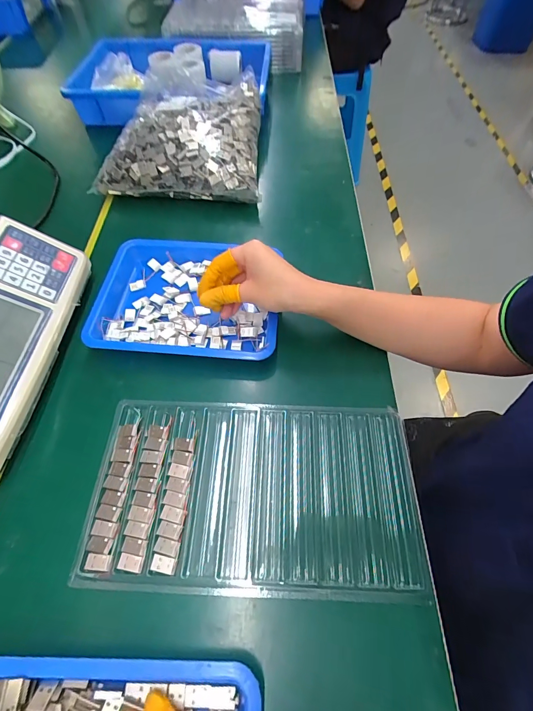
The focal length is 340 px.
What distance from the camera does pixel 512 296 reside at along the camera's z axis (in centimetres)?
33.0

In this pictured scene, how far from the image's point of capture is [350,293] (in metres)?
0.361

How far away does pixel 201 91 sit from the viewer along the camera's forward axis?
0.537 metres

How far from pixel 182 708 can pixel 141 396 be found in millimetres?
251

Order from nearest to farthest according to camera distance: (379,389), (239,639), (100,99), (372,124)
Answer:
(239,639) < (379,389) < (100,99) < (372,124)

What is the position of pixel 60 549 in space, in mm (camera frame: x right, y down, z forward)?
(-176, 165, 294)

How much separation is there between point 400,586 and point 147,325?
358 mm

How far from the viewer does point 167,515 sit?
0.996 feet

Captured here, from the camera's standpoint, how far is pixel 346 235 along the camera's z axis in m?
0.513

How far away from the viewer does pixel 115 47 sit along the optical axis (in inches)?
26.81

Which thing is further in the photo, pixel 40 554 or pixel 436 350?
pixel 436 350

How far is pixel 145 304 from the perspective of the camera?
42.8 centimetres

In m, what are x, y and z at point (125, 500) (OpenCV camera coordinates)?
(-0.127, 0.131, 0.310)

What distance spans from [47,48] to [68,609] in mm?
1433

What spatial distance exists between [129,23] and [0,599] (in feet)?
5.166

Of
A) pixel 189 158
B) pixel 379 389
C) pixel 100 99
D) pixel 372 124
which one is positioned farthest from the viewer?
pixel 372 124

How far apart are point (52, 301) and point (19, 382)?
0.324 ft

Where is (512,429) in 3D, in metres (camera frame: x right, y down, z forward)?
(0.192, 0.058, 0.269)

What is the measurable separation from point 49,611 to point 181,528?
113 mm

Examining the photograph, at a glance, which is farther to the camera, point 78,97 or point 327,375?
point 78,97

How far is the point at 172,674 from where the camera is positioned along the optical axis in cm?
23.7

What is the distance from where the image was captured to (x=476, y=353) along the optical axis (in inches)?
14.72
